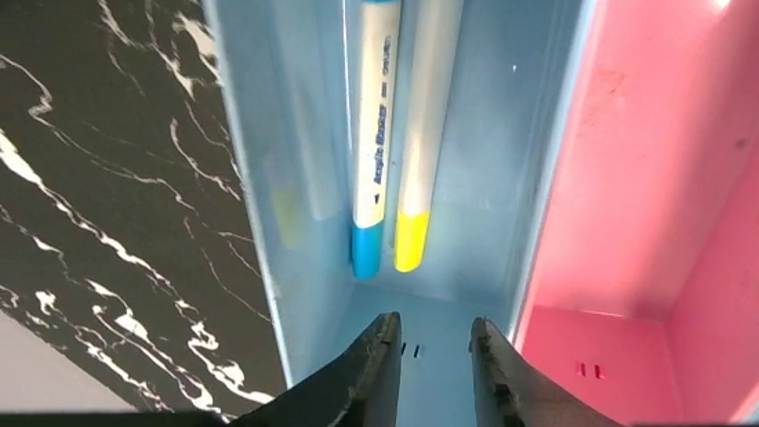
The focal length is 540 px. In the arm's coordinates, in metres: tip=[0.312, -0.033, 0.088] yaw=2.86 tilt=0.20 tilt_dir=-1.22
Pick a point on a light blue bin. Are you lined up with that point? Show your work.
Light blue bin: pixel (511, 137)
Going straight down, the gripper lands at: (462, 177)
Error right in the image ~ 0.017 m
Error up in the image ~ 0.020 m
Image right, in the arm's axes = (cos(yaw), sin(yaw)) = (cos(2.86), sin(2.86)) = (-0.961, 0.278)
Image up, in the arm's axes = (-sin(yaw), cos(yaw)) = (-0.278, -0.961)
Move = error right * image right + error up * image up = 0.017 * (-0.961, 0.278) + 0.020 * (-0.278, -0.961) = (-0.022, -0.014) m
Target = tip + move = (0.312, -0.033) + (-0.022, -0.014) = (0.290, -0.047) m
Length of the move = sqrt((-0.022)**2 + (-0.014)**2) = 0.026 m
Lined up (within 0.02 m)? 0.026 >= 0.02, so no
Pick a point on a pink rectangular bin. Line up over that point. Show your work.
Pink rectangular bin: pixel (712, 230)
Going straight down, the gripper lands at: (462, 177)
Error right in the image ~ 0.096 m
Error up in the image ~ -0.011 m
Image right, in the arm's axes = (cos(yaw), sin(yaw)) = (cos(2.86), sin(2.86)) = (-0.961, 0.278)
Image up, in the arm's axes = (-sin(yaw), cos(yaw)) = (-0.278, -0.961)
Move = error right * image right + error up * image up = 0.096 * (-0.961, 0.278) + (-0.011) * (-0.278, -0.961) = (-0.089, 0.037) m
Target = tip + move = (0.312, -0.033) + (-0.089, 0.037) = (0.223, 0.004) m
Length of the move = sqrt((-0.089)**2 + 0.037**2) = 0.096 m
Already lined up (within 0.02 m)? 0.096 >= 0.02, so no
